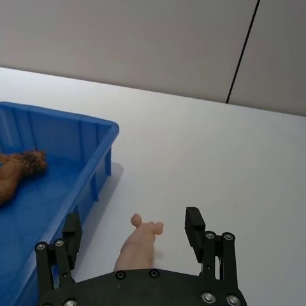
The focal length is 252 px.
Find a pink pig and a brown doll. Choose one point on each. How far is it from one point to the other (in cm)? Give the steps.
Pink pig: pixel (139, 245), depth ≈ 20.9 cm
Brown doll: pixel (6, 179), depth ≈ 28.9 cm
Gap in the image plane ≈ 15.6 cm
Depth gap = 28.9 − 20.9 = 8.0 cm
Straight-line distance = √(gap in the image plane² + depth gap²) = √(15.6² + 8.0²) = 17.5 cm
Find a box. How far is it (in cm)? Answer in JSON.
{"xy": [51, 113], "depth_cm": 32.7}
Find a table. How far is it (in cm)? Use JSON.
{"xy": [229, 160], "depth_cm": 37.5}
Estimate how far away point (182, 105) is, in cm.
50.5
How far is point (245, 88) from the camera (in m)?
0.51
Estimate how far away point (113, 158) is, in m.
0.37
